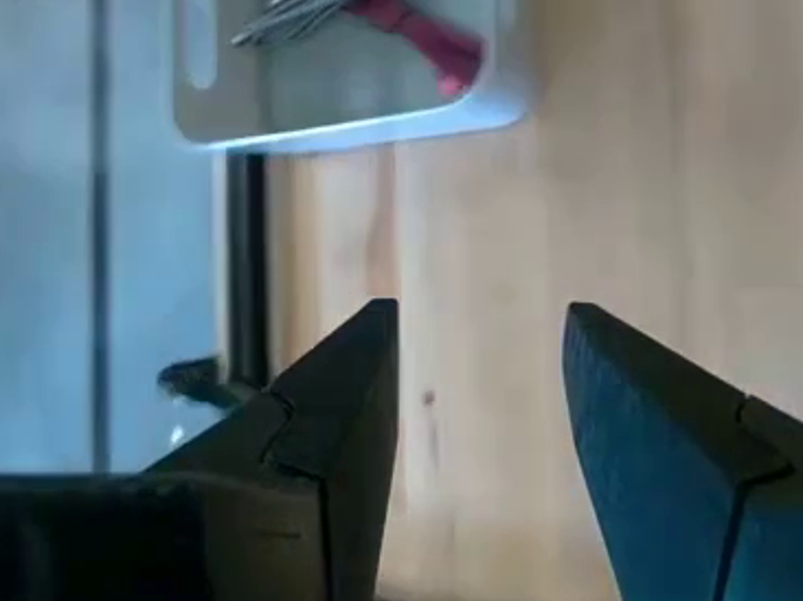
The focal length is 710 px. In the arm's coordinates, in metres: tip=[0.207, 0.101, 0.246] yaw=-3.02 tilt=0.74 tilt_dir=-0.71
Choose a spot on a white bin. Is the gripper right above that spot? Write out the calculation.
White bin: at (323, 93)
Where the gripper would land: (740, 343)
Error right in the image ~ -0.220 m
Error up in the image ~ 0.152 m
Image right, in the arm's axes = (cos(yaw), sin(yaw)) = (cos(-3.02), sin(-3.02)) = (-0.993, -0.121)
Image up, in the arm's axes = (-sin(yaw), cos(yaw)) = (0.121, -0.993)
Move = error right * image right + error up * image up = -0.220 * (-0.993, -0.121) + 0.152 * (0.121, -0.993) = (0.237, -0.124) m
Goal = tip + move = (0.207, 0.101) + (0.237, -0.124) = (0.444, -0.023) m
Length of the move = sqrt(0.237**2 + (-0.124)**2) = 0.267 m
Lined up (within 0.02 m)? 0.267 >= 0.02, so no
